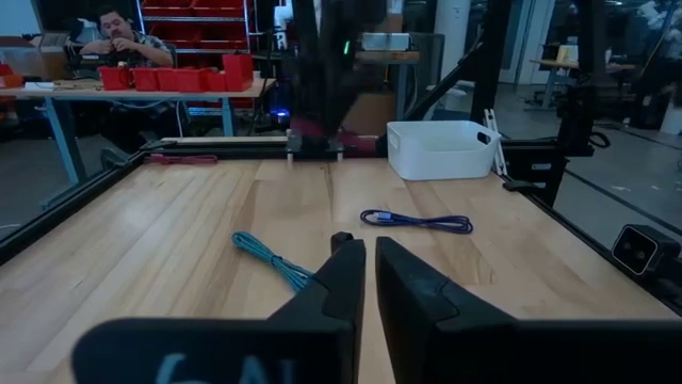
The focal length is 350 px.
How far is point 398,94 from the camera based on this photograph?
2.268 meters

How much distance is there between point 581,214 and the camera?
232.0 cm

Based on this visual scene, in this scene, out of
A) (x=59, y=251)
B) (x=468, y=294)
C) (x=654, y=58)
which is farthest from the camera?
(x=654, y=58)

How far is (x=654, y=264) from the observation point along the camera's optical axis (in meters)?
0.362

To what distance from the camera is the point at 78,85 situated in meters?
2.148

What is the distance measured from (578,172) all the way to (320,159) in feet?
10.415

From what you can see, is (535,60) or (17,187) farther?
(535,60)

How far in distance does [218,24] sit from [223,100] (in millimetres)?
1649

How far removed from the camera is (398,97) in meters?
2.266

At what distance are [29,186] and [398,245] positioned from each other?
11.361ft

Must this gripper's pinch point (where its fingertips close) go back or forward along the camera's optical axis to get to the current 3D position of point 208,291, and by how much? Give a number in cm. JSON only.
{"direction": "forward", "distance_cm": 25.1}

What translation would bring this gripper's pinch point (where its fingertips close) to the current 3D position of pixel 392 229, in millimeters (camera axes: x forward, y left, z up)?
(375, -59, -30)

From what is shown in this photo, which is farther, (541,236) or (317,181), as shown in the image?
(317,181)

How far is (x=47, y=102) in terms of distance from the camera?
2.315m

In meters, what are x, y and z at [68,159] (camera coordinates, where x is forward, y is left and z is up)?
(2.542, 2.048, 0.265)

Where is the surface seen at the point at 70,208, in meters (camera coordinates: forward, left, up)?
(0.516, 0.413, -0.020)

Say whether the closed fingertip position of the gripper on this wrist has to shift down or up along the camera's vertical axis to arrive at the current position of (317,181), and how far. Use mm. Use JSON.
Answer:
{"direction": "up", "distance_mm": 44}

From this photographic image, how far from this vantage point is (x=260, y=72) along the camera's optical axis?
8.530 ft

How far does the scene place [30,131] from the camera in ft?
11.877

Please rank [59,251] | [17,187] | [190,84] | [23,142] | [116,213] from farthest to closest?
[23,142] > [17,187] > [190,84] > [116,213] > [59,251]

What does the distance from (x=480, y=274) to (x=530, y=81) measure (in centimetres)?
562.0

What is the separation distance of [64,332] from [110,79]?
2219mm

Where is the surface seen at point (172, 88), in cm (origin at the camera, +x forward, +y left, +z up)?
(206.5, 103.3, 64.5)

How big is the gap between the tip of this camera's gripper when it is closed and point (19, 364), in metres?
0.341

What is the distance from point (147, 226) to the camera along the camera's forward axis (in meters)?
0.484

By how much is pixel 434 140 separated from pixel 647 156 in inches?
158.50

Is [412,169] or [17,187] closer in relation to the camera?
[412,169]
